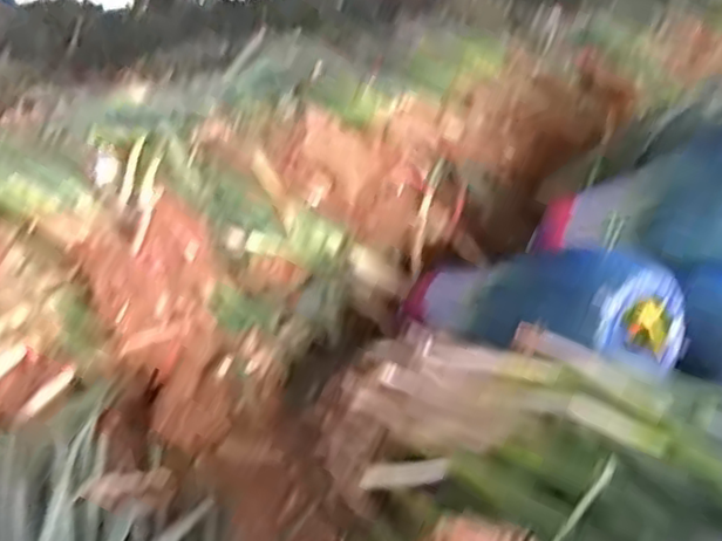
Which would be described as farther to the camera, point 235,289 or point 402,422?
point 235,289

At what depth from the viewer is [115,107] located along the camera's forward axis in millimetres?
2180

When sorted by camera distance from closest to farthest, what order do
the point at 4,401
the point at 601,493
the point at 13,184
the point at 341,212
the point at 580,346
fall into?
the point at 601,493 → the point at 580,346 → the point at 4,401 → the point at 13,184 → the point at 341,212

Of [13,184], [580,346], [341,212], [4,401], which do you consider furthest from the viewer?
[341,212]

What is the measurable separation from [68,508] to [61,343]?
606 mm

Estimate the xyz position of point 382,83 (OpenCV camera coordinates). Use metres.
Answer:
(0.070, -0.595, 2.502)

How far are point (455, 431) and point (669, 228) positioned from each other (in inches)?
26.76

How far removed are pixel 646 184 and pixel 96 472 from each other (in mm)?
1257

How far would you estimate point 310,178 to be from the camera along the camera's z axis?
85.38 inches

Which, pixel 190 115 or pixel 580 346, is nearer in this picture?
pixel 580 346

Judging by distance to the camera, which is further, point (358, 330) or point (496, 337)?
point (358, 330)

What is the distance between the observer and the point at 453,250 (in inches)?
91.06

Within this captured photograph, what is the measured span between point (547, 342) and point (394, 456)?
0.358m

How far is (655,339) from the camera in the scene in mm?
1418

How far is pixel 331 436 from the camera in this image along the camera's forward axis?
64.43 inches

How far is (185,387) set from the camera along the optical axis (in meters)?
1.689

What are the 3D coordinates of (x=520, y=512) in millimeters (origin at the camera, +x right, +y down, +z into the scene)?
(259, 392, 1262)

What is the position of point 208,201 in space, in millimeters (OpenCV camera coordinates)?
(-388, -174, 2012)

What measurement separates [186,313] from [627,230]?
1.011m

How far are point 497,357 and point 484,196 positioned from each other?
1022 mm

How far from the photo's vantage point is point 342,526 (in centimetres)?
141.3

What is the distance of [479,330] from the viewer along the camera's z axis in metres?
1.622

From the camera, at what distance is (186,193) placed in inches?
78.44
